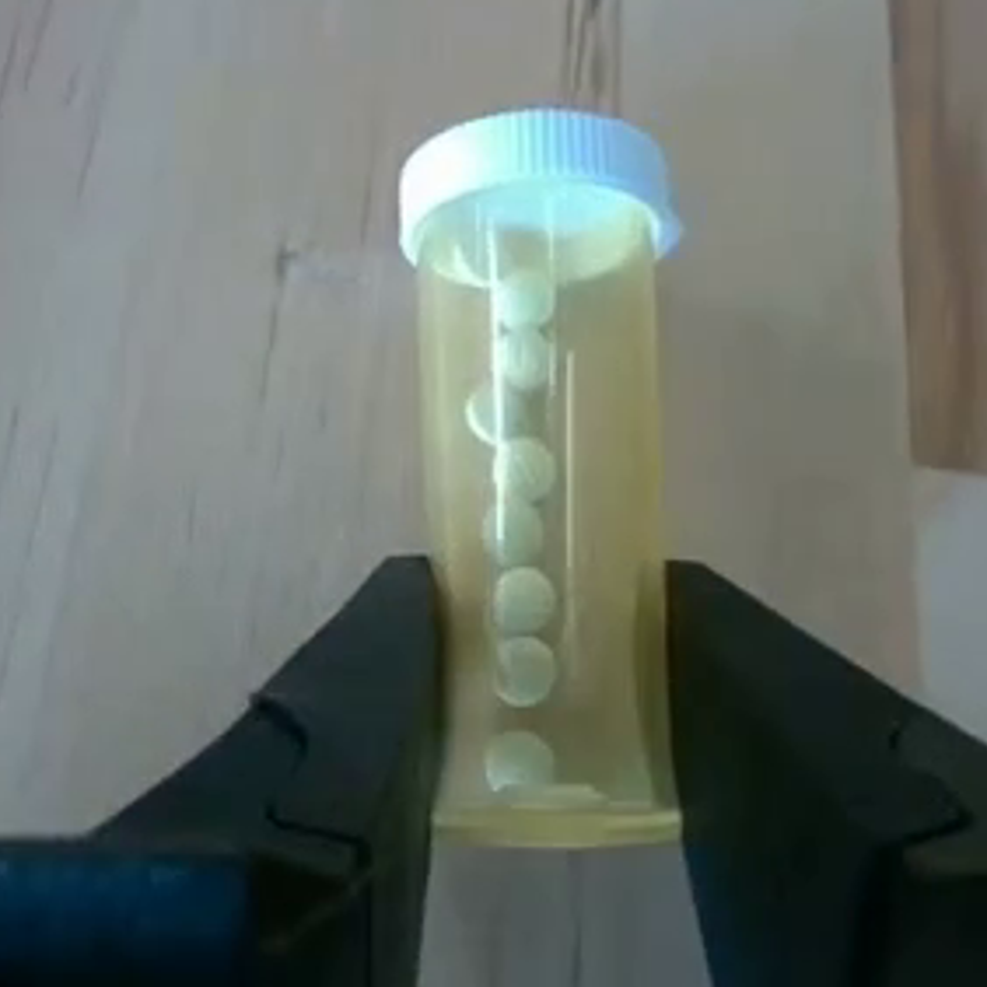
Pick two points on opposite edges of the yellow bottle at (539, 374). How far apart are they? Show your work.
Actual span ≈ 6.0 cm
Edges: (539, 110), (539, 845)
Apparent span = 845 − 110 = 735 px
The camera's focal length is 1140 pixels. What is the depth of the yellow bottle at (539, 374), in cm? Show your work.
Depth = focal length × actual span ÷ apparent span = 1140 × 6.0 ÷ 735 = 9.3 cm
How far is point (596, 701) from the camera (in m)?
0.09
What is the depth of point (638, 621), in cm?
9.4
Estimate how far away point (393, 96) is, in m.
0.13
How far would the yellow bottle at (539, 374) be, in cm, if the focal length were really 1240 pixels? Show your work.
Depth = focal length × actual span ÷ apparent span = 1240 × 6.0 ÷ 735 = 10.1 cm
